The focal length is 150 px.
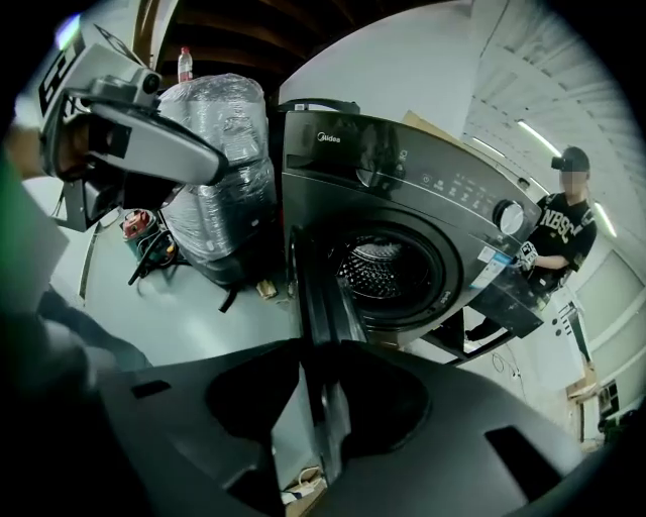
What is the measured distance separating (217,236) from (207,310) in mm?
450

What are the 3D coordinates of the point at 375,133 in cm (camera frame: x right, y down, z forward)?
(8.7, -21.6, 20.1)

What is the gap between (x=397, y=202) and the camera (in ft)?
0.84

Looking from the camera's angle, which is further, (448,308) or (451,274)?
(448,308)

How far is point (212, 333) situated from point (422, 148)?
1.07m

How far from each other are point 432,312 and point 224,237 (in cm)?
93.0

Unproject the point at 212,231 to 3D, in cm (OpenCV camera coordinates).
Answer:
(-52.8, -15.2, 62.3)

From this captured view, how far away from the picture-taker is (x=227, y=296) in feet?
2.69

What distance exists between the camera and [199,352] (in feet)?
1.95

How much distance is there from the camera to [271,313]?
2.636ft

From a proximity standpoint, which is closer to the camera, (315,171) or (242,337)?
(315,171)

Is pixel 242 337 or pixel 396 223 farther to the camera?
pixel 242 337

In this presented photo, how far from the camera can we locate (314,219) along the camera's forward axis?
0.36m

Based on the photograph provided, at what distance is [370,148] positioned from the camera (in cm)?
21.8

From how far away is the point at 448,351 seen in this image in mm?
700

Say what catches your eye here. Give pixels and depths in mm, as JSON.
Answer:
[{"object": "washing machine", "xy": [404, 193], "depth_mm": 241}]

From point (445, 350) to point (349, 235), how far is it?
976mm

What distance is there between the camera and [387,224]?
11.73 inches
